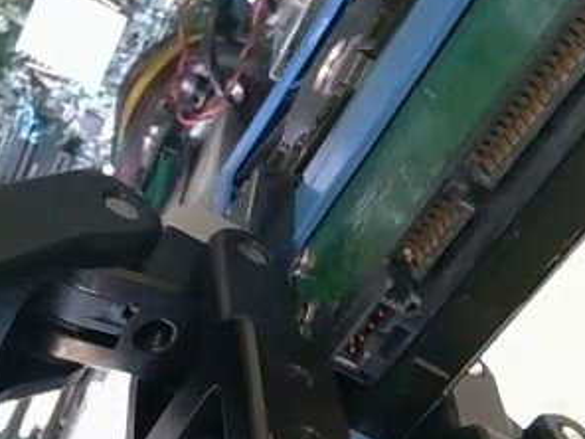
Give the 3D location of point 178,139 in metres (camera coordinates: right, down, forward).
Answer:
(-0.060, -0.042, 0.422)

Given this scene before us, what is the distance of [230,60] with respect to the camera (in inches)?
14.46

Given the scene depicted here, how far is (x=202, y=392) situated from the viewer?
96 millimetres

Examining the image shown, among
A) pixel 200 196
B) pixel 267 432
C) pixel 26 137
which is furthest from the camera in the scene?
pixel 26 137

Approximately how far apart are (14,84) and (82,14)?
57mm

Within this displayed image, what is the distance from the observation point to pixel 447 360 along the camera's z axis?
0.112m

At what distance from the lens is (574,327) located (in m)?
0.548

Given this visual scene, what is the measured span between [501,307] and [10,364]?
0.066 metres

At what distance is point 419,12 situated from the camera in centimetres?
13.4

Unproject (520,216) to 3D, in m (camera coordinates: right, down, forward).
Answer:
(0.030, 0.000, 0.103)

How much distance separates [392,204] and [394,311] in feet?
0.053

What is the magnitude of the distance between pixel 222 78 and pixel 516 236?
277 mm

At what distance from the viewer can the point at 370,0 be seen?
16.6 cm

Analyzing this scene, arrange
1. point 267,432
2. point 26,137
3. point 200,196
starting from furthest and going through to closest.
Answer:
point 26,137, point 200,196, point 267,432

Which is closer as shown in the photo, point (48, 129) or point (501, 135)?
point (501, 135)

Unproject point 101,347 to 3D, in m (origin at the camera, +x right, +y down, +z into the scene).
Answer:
(-0.026, 0.018, 0.107)

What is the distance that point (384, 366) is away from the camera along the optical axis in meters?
0.114

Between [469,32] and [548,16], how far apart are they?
0.74 inches

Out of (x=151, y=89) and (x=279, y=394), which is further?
(x=151, y=89)

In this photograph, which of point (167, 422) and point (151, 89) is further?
point (151, 89)

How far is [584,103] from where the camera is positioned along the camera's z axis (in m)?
0.097

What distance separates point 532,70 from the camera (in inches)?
3.93
